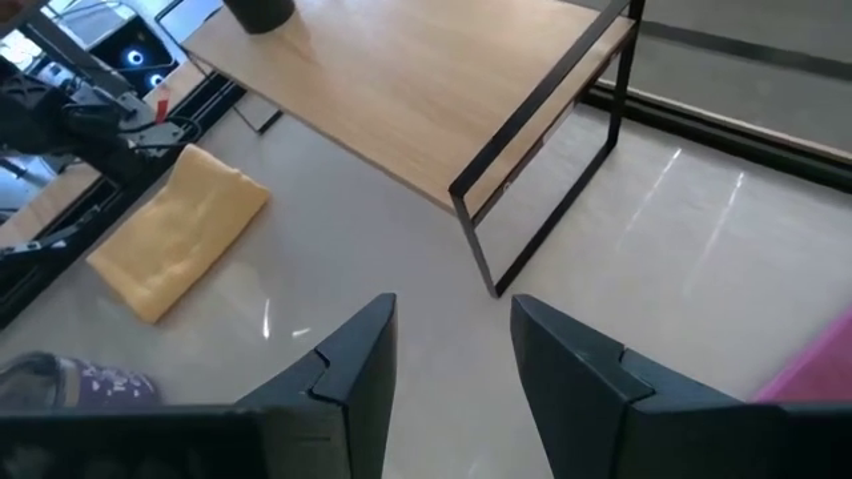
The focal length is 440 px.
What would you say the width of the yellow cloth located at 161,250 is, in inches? 7.3
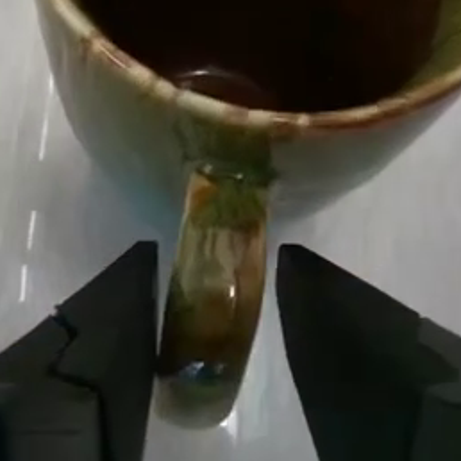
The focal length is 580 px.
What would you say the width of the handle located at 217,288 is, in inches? 0.6
